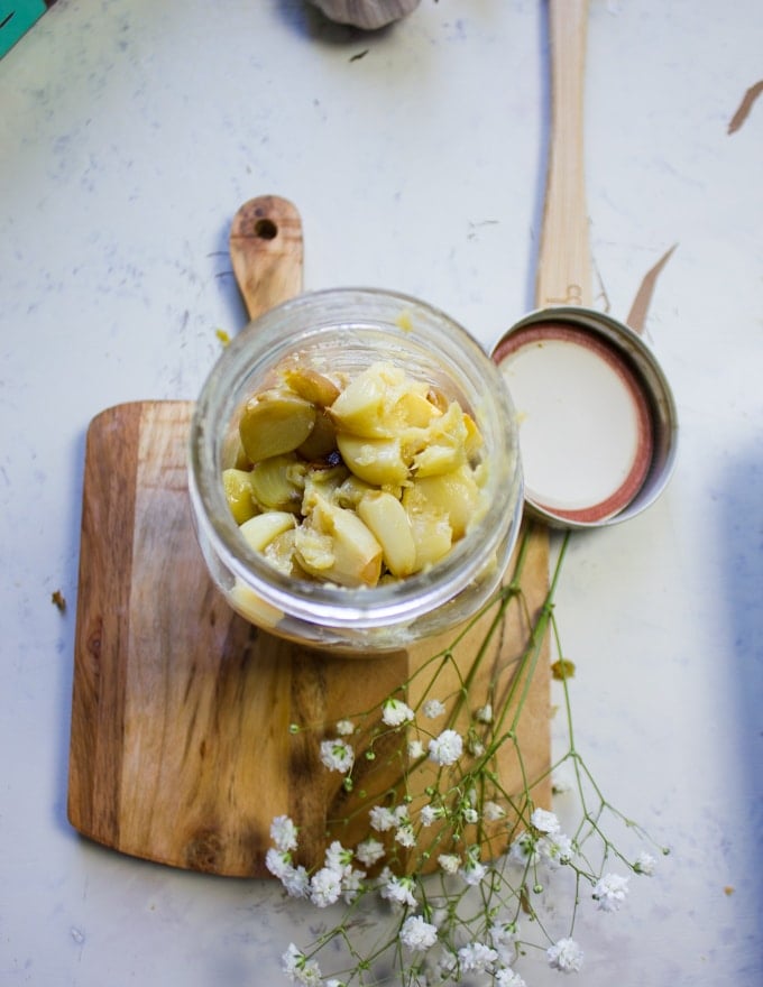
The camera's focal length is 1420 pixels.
**How broad is the wooden cutting board located at x=220, y=671? Report lengths in cm. Format: JSON**
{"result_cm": 17.5}

**How much length does the metal jar lid located at x=587, y=416 have? Report lengths in cm. Format: JSON**
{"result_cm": 8.1}

**Need to know how long the roasted garlic clove located at x=389, y=531 is before moving on. Report lengths in cm. Format: JSON**
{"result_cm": 2.6}

**If I drew a straight line from the roasted garlic clove located at x=389, y=531 to the metal jar lid located at x=587, y=416, how long would it be? Report lengths in cm. Format: JSON**
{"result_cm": 14.3}

